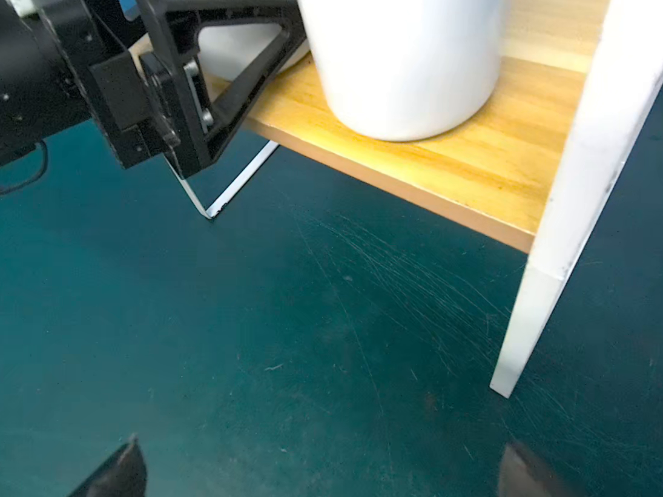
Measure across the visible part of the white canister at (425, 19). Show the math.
Physical size ≈ 7.0 cm
Edges: (303, 19), (503, 19)
Apparent size = 503 - 303 = 200 px
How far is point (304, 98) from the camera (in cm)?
20.5
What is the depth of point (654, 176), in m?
0.32
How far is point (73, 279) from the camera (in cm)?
40.2
